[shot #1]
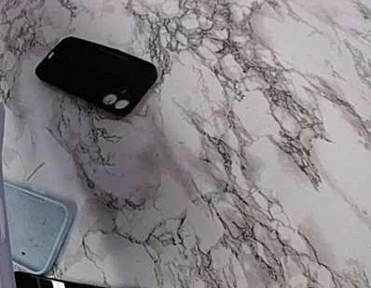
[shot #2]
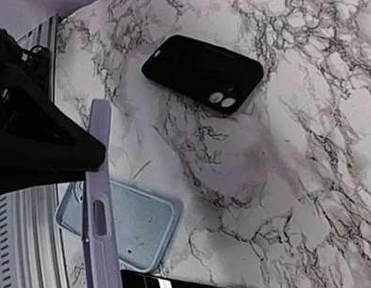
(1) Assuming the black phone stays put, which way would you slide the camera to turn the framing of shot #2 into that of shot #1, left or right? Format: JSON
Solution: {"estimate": "right"}
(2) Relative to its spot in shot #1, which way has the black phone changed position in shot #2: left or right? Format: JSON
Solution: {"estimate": "right"}
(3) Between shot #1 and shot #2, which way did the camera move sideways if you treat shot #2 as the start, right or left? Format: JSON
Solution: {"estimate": "right"}
